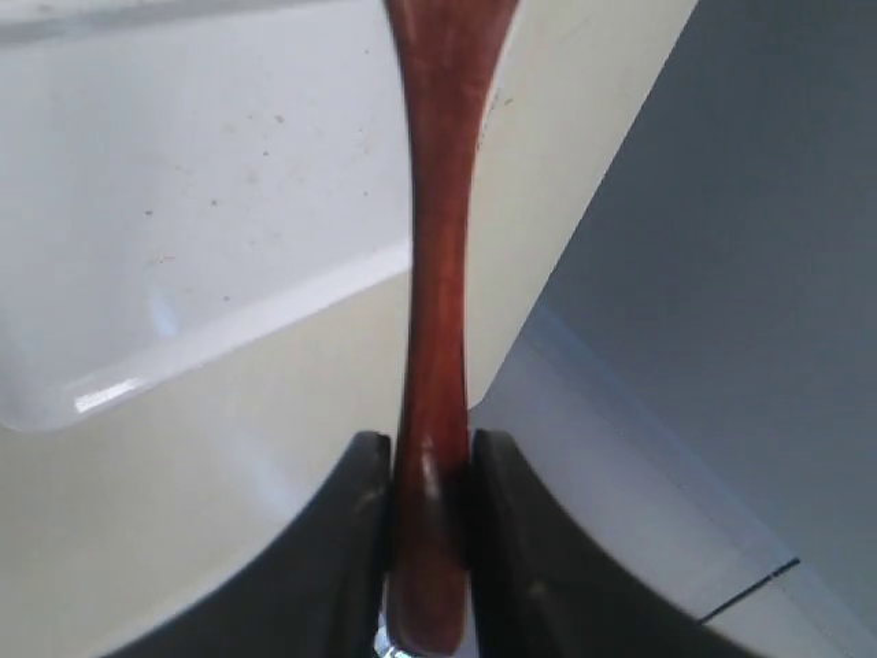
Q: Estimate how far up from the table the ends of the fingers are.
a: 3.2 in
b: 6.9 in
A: b: 6.9 in
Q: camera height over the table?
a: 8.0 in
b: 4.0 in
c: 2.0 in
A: a: 8.0 in
